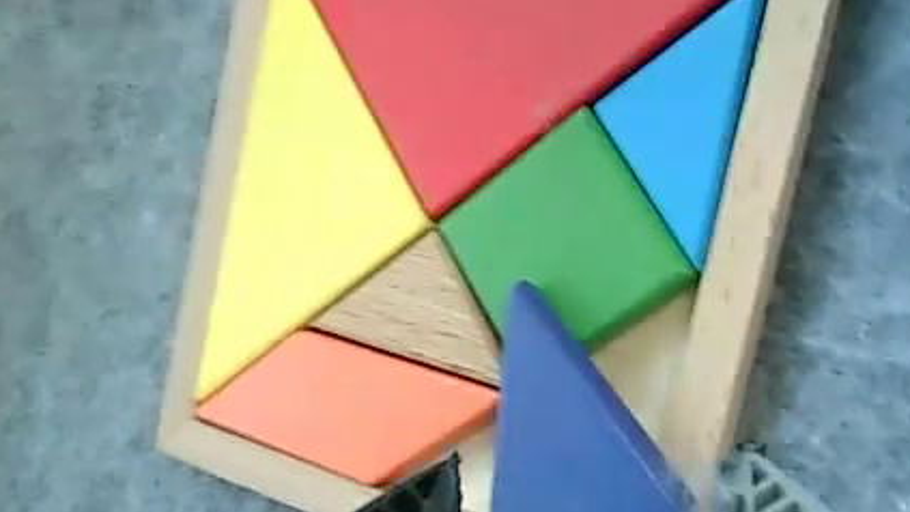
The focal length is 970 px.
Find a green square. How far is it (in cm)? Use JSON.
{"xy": [566, 222], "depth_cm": 16.8}
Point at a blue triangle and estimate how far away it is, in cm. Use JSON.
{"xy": [672, 115], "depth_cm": 16.1}
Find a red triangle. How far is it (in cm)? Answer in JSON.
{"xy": [472, 50], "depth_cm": 17.8}
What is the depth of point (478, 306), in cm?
17.8
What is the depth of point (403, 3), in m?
0.185
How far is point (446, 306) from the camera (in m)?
0.180
